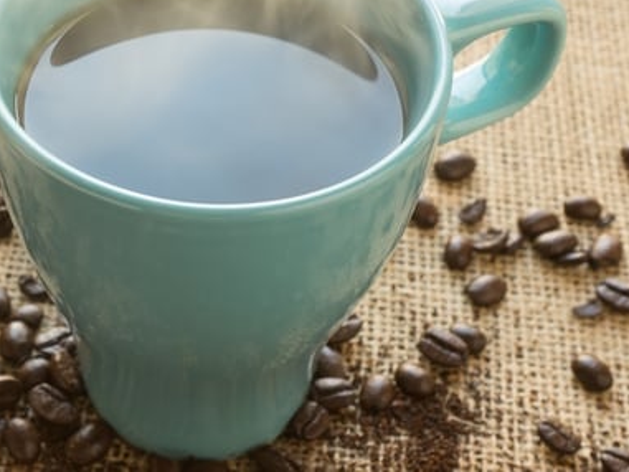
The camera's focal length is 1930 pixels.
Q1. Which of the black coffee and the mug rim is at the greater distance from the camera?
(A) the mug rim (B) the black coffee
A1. B

